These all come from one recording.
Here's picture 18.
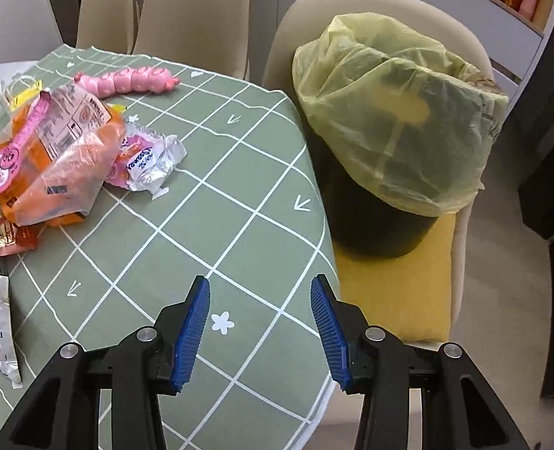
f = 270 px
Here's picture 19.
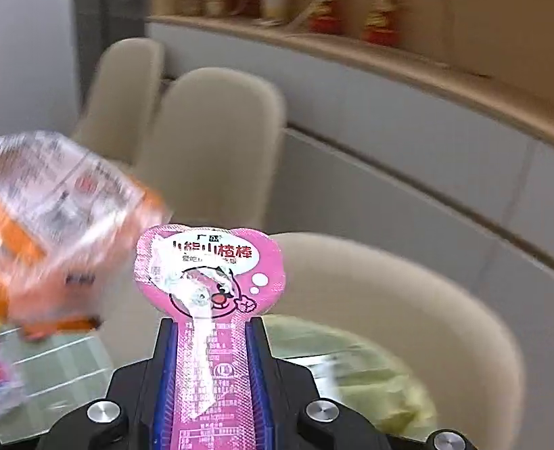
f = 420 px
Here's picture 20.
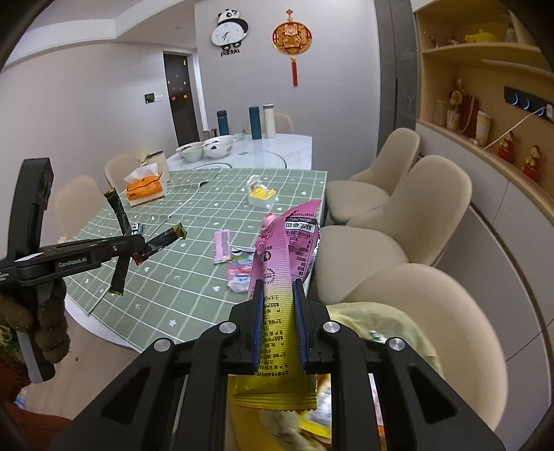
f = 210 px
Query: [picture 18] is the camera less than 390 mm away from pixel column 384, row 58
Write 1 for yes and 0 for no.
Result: 1
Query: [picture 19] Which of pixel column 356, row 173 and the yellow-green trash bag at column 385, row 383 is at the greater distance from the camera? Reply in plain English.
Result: Of pixel column 356, row 173 and the yellow-green trash bag at column 385, row 383, the one sitting further away is pixel column 356, row 173.
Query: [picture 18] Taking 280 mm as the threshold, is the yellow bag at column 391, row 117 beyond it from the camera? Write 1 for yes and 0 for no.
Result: 0
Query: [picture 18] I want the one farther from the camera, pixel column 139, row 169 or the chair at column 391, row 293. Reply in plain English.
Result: In terms of distance to the camera, between pixel column 139, row 169 and the chair at column 391, row 293 the larger belongs to the chair at column 391, row 293.
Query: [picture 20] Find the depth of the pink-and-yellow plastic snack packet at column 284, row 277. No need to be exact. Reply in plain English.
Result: The distance from the camera to the pink-and-yellow plastic snack packet at column 284, row 277 is 108 mm.
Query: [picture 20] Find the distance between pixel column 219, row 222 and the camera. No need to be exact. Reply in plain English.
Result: Relative to the camera, pixel column 219, row 222 sits at a depth of 553 mm.
